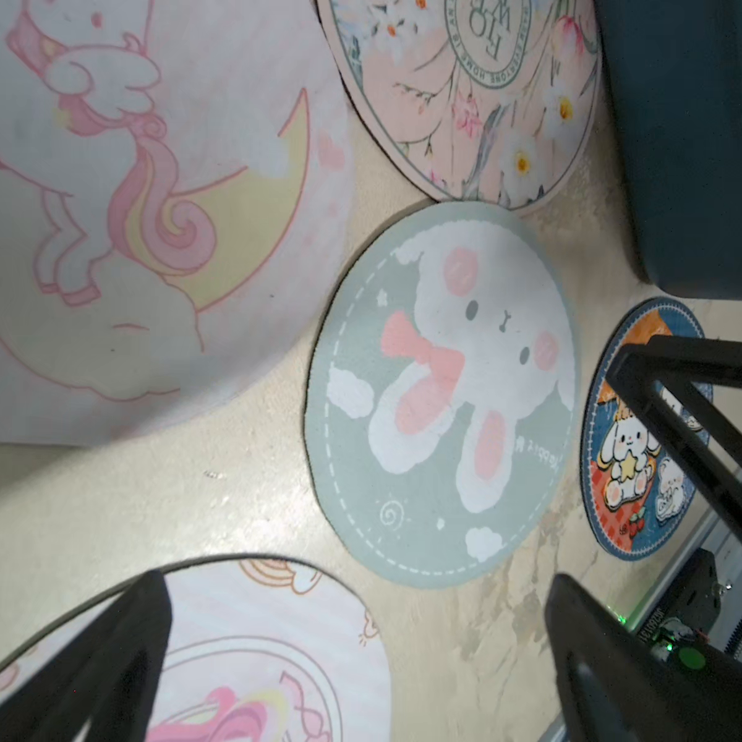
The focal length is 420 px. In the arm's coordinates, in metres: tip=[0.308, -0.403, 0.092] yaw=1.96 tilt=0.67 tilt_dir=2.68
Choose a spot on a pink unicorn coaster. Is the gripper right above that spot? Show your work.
Pink unicorn coaster: pixel (47, 284)
Going straight down, the gripper lands at: (270, 493)
Offset right in the image ≈ -0.065 m
Offset up in the image ≈ 0.070 m
Image right, in the arm's axes = (cos(yaw), sin(yaw)) = (cos(1.96), sin(1.96)) = (-0.379, 0.925)
Image up, in the arm's axes = (-sin(yaw), cos(yaw)) = (-0.925, -0.379)
Move = offset right × image right + offset up × image up = -0.065 × (-0.379, 0.925) + 0.070 × (-0.925, -0.379) = (-0.040, -0.087) m
Target = tip + move = (0.308, -0.403) + (-0.040, -0.087) = (0.268, -0.490) m
Distance to move = √((-0.040)² + (-0.087)²) = 0.096 m
Lined up (within 0.02 m)? 0.096 ≥ 0.02, so no
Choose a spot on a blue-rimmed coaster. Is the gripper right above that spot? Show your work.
Blue-rimmed coaster: pixel (637, 488)
Going straight down, the gripper lands at: (270, 493)
Offset right in the image ≈ 0.264 m
Offset up in the image ≈ -0.044 m
Image right, in the arm's axes = (cos(yaw), sin(yaw)) = (cos(1.96), sin(1.96)) = (-0.379, 0.925)
Image up, in the arm's axes = (-sin(yaw), cos(yaw)) = (-0.925, -0.379)
Move = offset right × image right + offset up × image up = 0.264 × (-0.379, 0.925) + (-0.044) × (-0.925, -0.379) = (-0.059, 0.261) m
Target = tip + move = (0.308, -0.403) + (-0.059, 0.261) = (0.249, -0.142) m
Distance to move = √((-0.059)² + 0.261²) = 0.268 m
Lined up (within 0.02 m)? 0.268 ≥ 0.02, so no
